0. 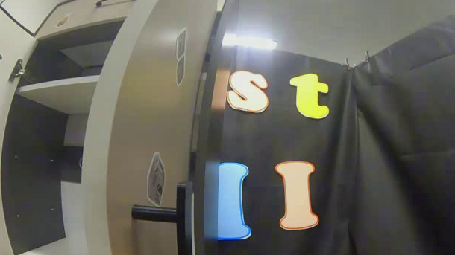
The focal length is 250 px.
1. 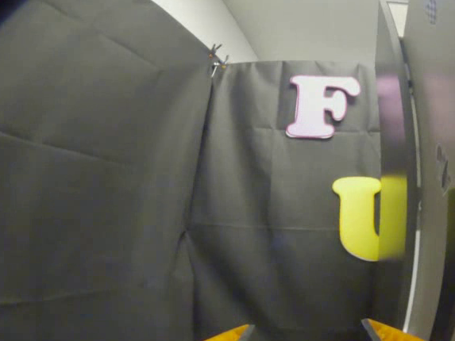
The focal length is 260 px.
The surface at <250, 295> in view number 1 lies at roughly 39.6 cm from the camera.
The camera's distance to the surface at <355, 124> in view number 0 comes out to 101.8 cm.
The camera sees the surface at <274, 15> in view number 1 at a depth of 106.7 cm.
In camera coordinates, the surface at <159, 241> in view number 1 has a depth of 40.1 cm.
